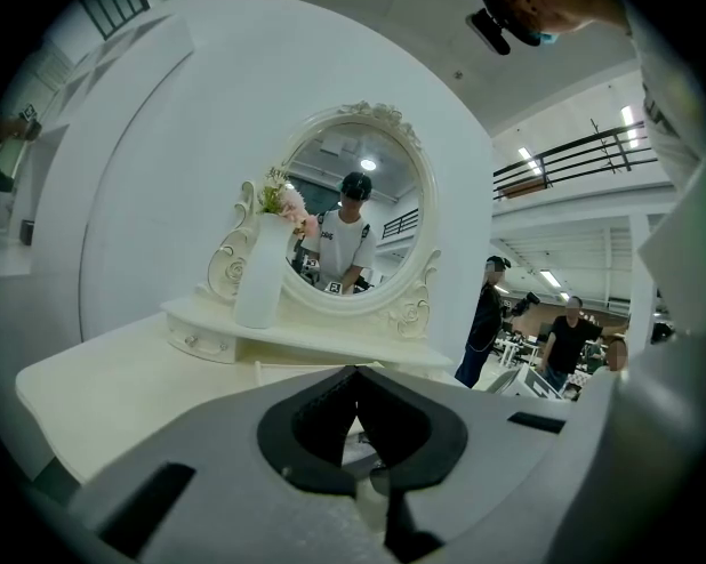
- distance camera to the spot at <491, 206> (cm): 64.4
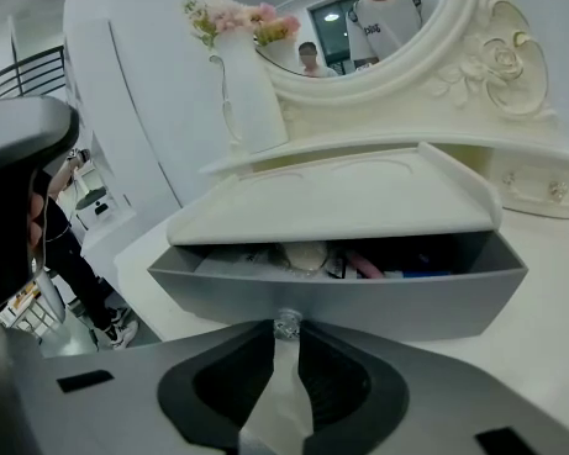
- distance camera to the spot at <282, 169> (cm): 23.0
